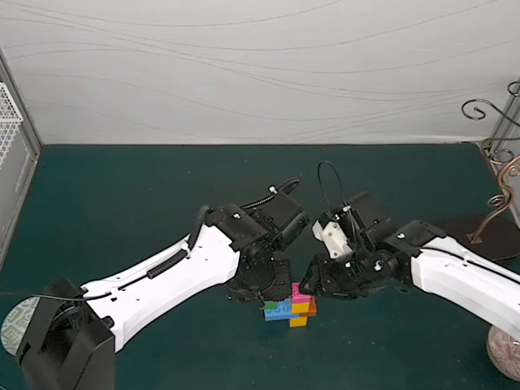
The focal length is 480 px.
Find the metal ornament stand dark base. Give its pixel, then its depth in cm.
(496, 230), 101.9 cm
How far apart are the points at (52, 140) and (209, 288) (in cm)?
84.6
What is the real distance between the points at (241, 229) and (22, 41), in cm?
74.5
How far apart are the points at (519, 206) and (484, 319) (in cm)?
74.2
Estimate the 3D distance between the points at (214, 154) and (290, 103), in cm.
22.6
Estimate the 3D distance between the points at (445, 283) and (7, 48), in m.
0.99
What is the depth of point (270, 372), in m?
0.89
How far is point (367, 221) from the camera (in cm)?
69.2
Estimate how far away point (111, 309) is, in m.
0.48
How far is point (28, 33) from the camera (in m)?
1.01
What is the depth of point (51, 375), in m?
0.47
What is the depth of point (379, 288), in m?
0.73
